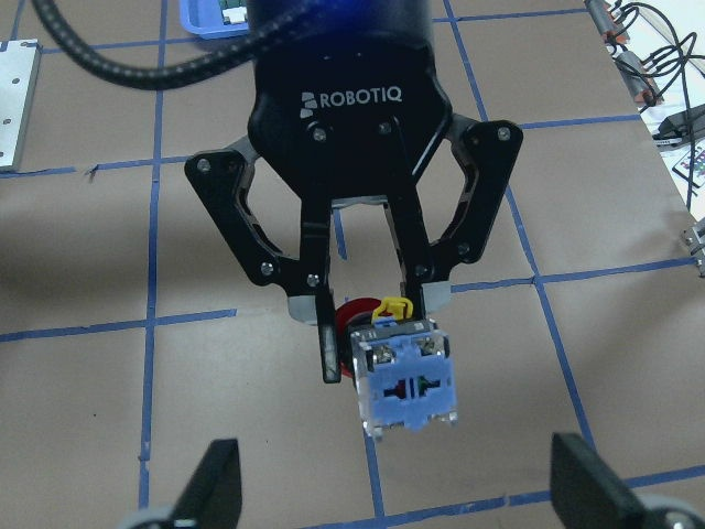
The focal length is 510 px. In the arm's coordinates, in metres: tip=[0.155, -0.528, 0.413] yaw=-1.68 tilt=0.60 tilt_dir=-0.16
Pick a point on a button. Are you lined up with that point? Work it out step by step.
Button: pixel (410, 384)
Going straight down, the gripper lands at: (358, 517)
Offset right in the image ~ 0.007 m
Offset up in the image ~ 0.024 m
Image right, in the arm's axes = (cos(yaw), sin(yaw)) = (cos(-1.68), sin(-1.68)) = (-0.109, -0.994)
Image up, in the arm's axes = (-sin(yaw), cos(yaw)) = (0.994, -0.109)
Move = offset right * image right + offset up * image up = 0.007 * (-0.109, -0.994) + 0.024 * (0.994, -0.109) = (0.023, -0.010) m
Goal = tip + move = (0.155, -0.528) + (0.023, -0.010) = (0.178, -0.538) m
Length of the move = sqrt(0.023**2 + (-0.010)**2) = 0.025 m
Lined up (within 0.02 m)? 0.025 >= 0.02, so no
